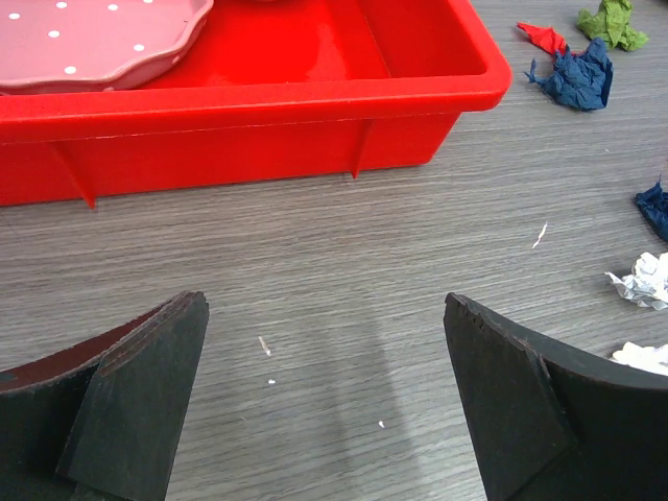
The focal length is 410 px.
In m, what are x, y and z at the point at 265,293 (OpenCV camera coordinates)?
(-0.036, 0.021, 0.214)

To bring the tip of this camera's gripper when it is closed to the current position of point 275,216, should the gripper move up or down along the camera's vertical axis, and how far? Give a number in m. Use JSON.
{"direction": "up", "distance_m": 0.039}

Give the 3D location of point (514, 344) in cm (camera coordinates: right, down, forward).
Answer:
(4.2, 2.2, 9.5)

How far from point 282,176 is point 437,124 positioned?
0.093m

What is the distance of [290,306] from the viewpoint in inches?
8.38

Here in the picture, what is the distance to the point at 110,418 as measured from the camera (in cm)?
8.3

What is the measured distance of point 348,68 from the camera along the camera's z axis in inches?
11.95

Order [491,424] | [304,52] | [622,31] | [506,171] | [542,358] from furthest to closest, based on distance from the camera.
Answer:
[622,31] → [304,52] → [506,171] → [491,424] → [542,358]

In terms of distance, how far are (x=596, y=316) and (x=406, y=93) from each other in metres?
0.171

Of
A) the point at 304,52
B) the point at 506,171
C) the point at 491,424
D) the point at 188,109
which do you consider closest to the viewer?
the point at 491,424

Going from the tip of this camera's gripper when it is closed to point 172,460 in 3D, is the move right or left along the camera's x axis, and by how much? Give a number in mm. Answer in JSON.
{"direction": "left", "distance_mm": 44}

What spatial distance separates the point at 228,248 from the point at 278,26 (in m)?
0.197

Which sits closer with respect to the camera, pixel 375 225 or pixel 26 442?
pixel 26 442

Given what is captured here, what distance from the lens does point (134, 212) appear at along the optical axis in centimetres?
22.5

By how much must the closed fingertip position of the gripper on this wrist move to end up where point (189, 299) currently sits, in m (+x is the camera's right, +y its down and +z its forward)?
(-0.044, -0.003, -0.016)

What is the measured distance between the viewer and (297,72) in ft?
0.964

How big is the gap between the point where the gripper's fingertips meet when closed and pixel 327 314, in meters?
0.066

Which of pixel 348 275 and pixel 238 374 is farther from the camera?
pixel 348 275

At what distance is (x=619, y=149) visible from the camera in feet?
1.026

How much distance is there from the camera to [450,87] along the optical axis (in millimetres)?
193

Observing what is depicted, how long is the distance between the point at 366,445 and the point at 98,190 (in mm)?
186

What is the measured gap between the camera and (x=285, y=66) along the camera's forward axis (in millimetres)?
295

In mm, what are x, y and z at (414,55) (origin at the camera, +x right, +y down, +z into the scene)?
(53, -131, 270)

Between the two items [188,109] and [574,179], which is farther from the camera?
[574,179]

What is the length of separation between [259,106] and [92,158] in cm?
8.4

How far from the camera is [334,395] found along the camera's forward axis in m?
0.195

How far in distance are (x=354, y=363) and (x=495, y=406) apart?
10.5 centimetres
